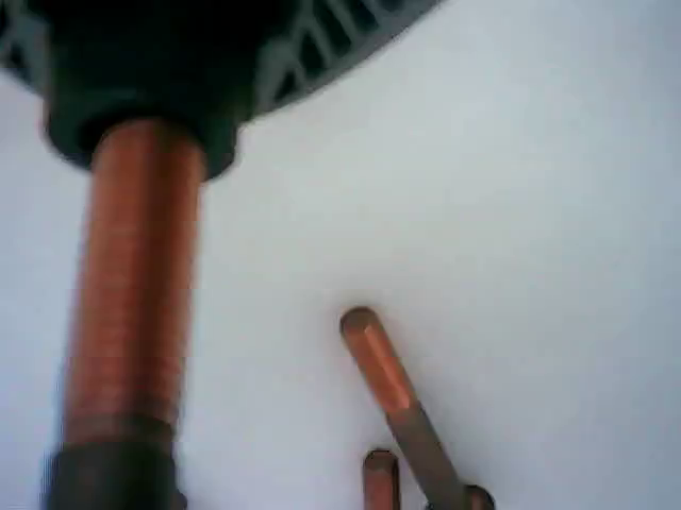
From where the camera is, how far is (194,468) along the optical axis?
188 millimetres

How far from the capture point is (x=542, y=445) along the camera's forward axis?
19.8cm

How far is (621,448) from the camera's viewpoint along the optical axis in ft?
0.651

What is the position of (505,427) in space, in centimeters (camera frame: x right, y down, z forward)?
(6.4, 7.1, 20.0)

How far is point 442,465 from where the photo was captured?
182mm

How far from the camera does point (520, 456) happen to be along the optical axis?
0.643 feet

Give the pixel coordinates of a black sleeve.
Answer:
(139, 86)

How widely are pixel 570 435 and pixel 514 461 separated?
2.7 centimetres

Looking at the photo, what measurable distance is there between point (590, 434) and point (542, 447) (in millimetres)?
21

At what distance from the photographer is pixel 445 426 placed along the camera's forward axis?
19.9 cm

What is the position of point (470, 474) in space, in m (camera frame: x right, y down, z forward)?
(0.048, 0.088, 0.193)

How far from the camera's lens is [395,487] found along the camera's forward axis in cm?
18.3

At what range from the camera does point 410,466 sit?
7.60 inches

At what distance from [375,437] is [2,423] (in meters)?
0.149
